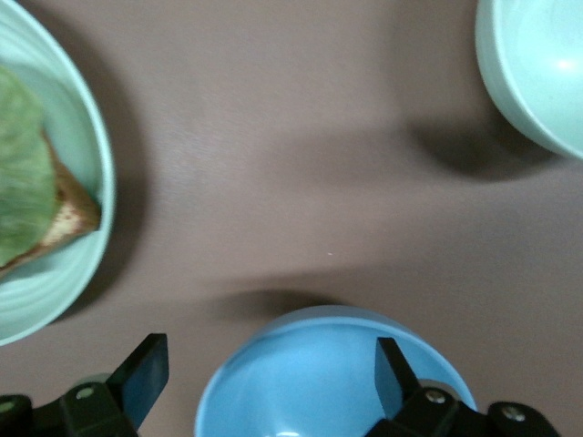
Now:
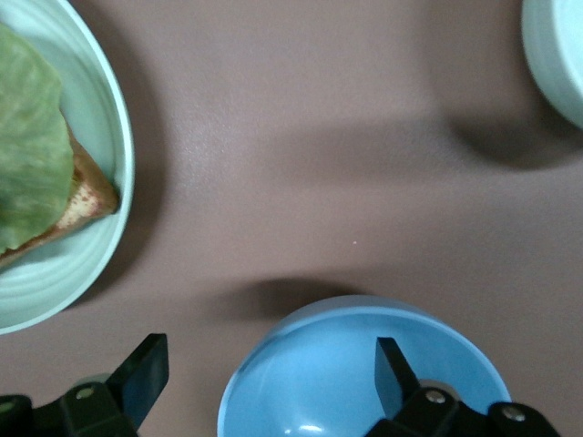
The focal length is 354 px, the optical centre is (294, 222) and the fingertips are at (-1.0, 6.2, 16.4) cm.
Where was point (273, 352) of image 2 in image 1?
[252, 360]
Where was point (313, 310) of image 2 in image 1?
[292, 319]
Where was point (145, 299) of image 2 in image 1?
[130, 311]
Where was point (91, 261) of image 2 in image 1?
[75, 276]
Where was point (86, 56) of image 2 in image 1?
[67, 82]
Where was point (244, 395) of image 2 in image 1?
[224, 399]
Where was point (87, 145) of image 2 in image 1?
[70, 165]
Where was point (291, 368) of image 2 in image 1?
[270, 376]
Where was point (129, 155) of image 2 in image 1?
[108, 175]
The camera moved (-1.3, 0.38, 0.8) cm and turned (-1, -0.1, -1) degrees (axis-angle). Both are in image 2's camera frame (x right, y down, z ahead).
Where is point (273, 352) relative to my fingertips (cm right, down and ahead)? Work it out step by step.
In image 1: (252, 360)
Lens distortion: small
With the camera's turn undone = (252, 360) rotated by (1, 0.1, 1) degrees = (251, 352)
Parallax in x = 251 − 273 = -22 px
Pixels from centre = 251 − 294 = -43 px
Depth = (focal length × move right − pixels from centre × move ahead) / parallax = (354 × (-1.3) − (-43) × 0.8) / (-22) = (-460.2 − (-34.4)) / (-22) = -425.8 / (-22) = 19.4 cm
Right of the camera = (x − centre x) × depth / focal length = (273 − 294) × 19.4 / 354 = -1.2 cm
Down from the camera = (y − centre y) × depth / focal length = (352 − 222) × 19.4 / 354 = 7.1 cm
Offset = (right, down, depth) − fingertips = (-1.2, 7.1, 19.4) − (-1.0, 6.2, 16.4) = (-0.2, 0.9, 3.0) cm
Between the fingers? no
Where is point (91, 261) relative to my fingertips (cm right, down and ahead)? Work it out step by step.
In image 1: (75, 276)
Lens distortion: small, but the point shifts too little to triangulate reliably
Depth by eye ≈ 18.8 cm
Right of the camera = (x − centre x) × depth / focal length = (91 − 294) × 18.8 / 354 = -10.8 cm
Down from the camera = (y − centre y) × depth / focal length = (261 − 222) × 18.8 / 354 = 2.1 cm
Offset = (right, down, depth) − fingertips = (-10.8, 2.1, 18.8) − (-1.0, 6.2, 16.4) = (-9.8, -4.1, 2.4) cm
Between the fingers? no
